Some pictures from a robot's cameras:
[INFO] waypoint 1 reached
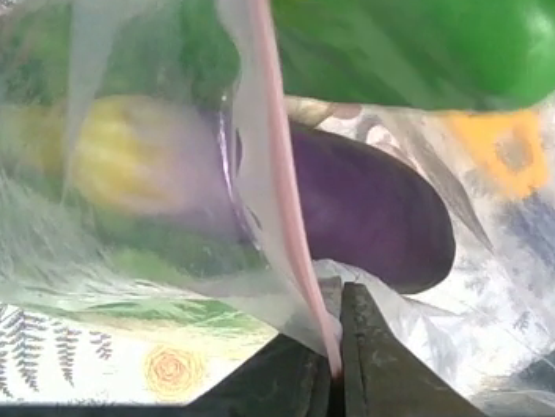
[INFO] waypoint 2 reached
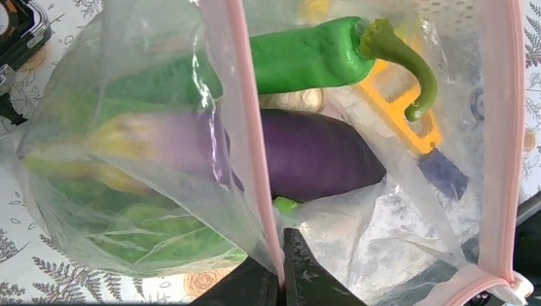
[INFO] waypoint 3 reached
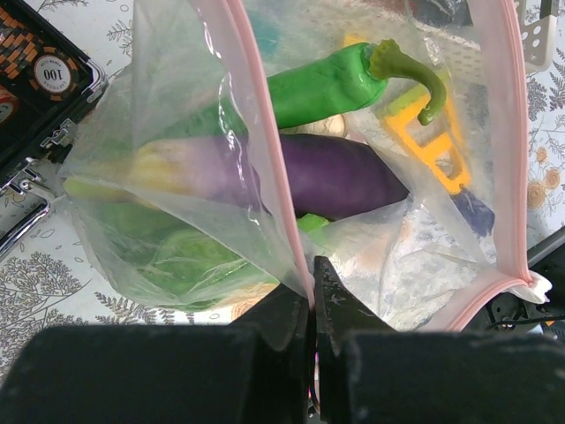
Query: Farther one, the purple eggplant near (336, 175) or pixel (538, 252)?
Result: pixel (538, 252)
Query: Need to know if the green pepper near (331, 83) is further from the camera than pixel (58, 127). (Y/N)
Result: N
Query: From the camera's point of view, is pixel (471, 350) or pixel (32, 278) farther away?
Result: pixel (32, 278)
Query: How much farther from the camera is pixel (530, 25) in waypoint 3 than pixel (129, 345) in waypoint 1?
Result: 6.1 cm
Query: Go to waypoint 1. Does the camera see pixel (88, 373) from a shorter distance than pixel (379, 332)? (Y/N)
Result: N
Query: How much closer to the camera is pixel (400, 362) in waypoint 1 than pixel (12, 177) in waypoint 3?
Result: 19.9 cm
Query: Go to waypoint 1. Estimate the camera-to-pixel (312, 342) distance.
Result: 10.4 cm
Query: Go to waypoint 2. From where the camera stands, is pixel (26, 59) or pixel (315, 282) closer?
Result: pixel (315, 282)
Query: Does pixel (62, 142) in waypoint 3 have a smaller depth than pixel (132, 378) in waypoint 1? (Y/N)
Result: Y
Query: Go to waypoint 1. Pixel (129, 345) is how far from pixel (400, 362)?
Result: 31.7 cm
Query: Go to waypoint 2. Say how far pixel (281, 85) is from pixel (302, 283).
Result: 11.1 cm
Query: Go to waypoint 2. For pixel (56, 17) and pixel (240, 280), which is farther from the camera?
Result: pixel (56, 17)
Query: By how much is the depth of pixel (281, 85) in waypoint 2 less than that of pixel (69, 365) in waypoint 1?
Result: 19.6 cm
